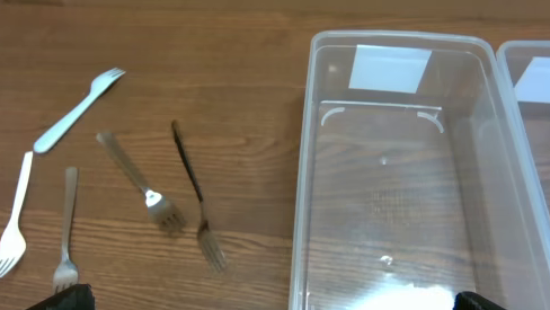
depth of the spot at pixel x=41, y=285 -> 35.1 cm
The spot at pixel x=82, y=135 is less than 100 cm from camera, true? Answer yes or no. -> yes
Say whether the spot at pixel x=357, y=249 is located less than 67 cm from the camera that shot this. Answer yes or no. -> yes
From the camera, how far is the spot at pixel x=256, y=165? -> 42.4 cm
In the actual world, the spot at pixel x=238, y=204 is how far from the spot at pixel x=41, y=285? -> 20.9 cm
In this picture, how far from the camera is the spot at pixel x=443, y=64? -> 40.8 cm
